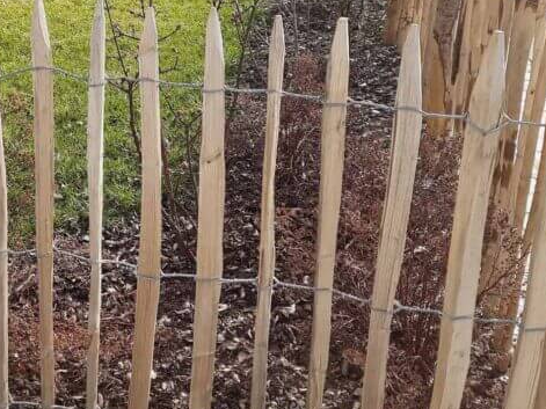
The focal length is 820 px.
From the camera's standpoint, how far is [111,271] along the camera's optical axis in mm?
3365

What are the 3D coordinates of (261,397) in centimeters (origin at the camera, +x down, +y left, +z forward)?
(53, 4, 232)

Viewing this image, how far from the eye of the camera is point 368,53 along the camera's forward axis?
6256 mm

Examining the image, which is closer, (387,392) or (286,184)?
(387,392)

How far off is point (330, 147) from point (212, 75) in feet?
1.13

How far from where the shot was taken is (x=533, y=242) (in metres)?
2.10

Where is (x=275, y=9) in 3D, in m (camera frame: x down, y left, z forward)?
(-1.71, -0.02, 7.11)

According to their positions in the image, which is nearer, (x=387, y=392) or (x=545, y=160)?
(x=545, y=160)

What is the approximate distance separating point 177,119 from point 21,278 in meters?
0.99

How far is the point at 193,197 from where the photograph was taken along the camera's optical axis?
12.3 feet

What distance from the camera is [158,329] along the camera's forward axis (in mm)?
3008

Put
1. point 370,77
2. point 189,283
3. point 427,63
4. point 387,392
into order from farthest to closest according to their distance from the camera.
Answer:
point 370,77 → point 427,63 → point 189,283 → point 387,392

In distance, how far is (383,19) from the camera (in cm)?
726

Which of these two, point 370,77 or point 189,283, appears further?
point 370,77

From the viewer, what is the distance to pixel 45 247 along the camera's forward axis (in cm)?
221

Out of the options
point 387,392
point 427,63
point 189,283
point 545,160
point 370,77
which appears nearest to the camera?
point 545,160

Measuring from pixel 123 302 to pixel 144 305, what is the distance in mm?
898

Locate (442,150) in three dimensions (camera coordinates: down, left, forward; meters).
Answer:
(-0.25, -0.74, 3.71)

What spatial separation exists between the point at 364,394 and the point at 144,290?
0.66m

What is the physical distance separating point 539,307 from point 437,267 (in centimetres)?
78

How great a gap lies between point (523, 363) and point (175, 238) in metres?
1.67

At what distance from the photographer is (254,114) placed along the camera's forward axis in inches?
173

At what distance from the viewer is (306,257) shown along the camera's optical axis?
327cm
